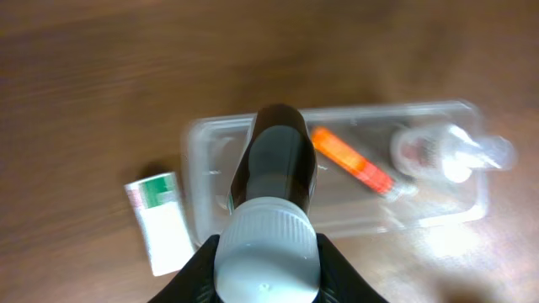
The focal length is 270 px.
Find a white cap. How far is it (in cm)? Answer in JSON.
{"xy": [266, 255], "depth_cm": 6.8}
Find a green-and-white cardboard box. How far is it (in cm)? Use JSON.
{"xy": [152, 193], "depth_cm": 33.2}
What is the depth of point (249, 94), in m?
0.373
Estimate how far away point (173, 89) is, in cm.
36.2
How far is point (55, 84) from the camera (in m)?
0.346
